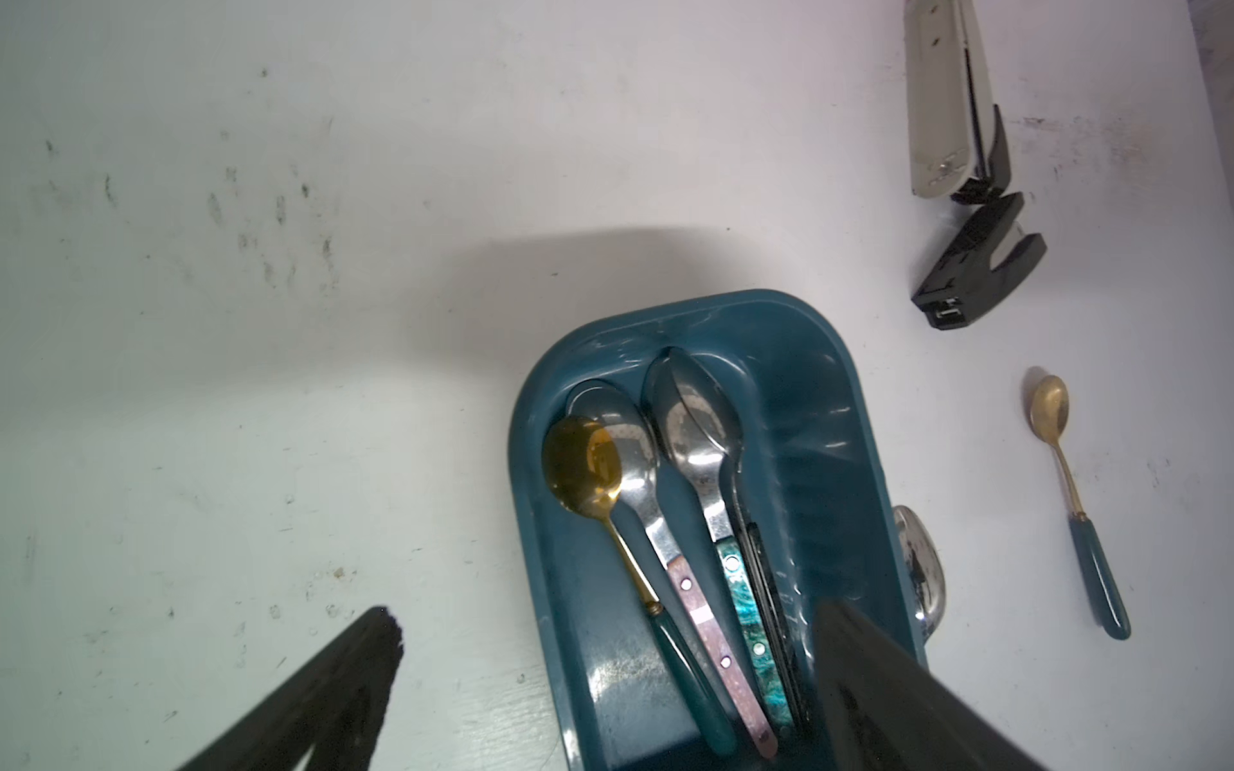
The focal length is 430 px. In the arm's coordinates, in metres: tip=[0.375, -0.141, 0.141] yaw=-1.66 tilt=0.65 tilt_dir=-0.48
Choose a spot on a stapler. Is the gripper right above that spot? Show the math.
Stapler: pixel (957, 137)
Where the gripper would land: (538, 519)
Error right in the image ≈ 0.277 m
Error up in the image ≈ 0.230 m
Image right, in the arm's axes = (cos(yaw), sin(yaw)) = (cos(-1.66), sin(-1.66)) = (-0.089, -0.996)
Image up, in the arm's axes = (-sin(yaw), cos(yaw)) = (0.996, -0.089)
Move = error right × image right + error up × image up = 0.277 × (-0.089, -0.996) + 0.230 × (0.996, -0.089) = (0.204, -0.296) m
Goal = tip + move = (0.375, -0.141) + (0.204, -0.296) = (0.579, -0.437) m
Length of the move = √(0.204² + (-0.296)²) = 0.359 m
Lined up (within 0.02 m)? 0.359 ≥ 0.02, so no
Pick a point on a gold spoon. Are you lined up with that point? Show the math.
Gold spoon: pixel (1051, 405)
Where the gripper would land: (538, 519)
Error right in the image ≈ 0.379 m
Error up in the image ≈ 0.061 m
Image right, in the arm's axes = (cos(yaw), sin(yaw)) = (cos(-1.66), sin(-1.66)) = (-0.089, -0.996)
Image up, in the arm's axes = (-sin(yaw), cos(yaw)) = (0.996, -0.089)
Move = error right × image right + error up × image up = 0.379 × (-0.089, -0.996) + 0.061 × (0.996, -0.089) = (0.027, -0.383) m
Goal = tip + move = (0.375, -0.141) + (0.027, -0.383) = (0.402, -0.524) m
Length of the move = √(0.027² + (-0.383)²) = 0.384 m
Lined up (within 0.02 m)? 0.384 ≥ 0.02, so no
